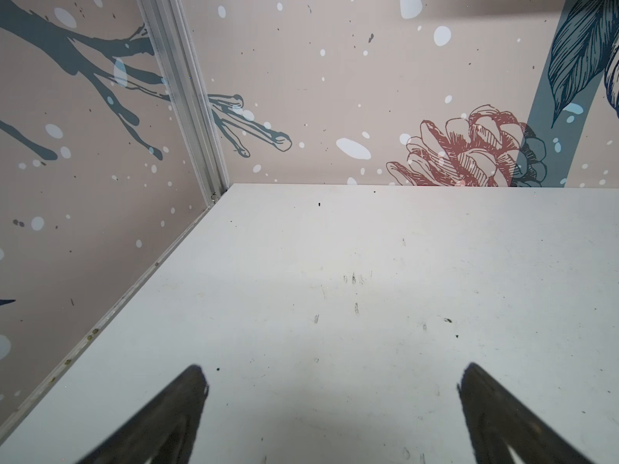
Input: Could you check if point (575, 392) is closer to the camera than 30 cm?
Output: Yes.
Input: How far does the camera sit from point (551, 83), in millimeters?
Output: 356 mm.
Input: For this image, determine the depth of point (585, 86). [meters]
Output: 0.348 m.
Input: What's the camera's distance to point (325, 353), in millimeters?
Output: 221 mm.
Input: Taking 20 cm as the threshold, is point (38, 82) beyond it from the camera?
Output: Yes.
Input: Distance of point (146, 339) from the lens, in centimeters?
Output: 25.3 cm.
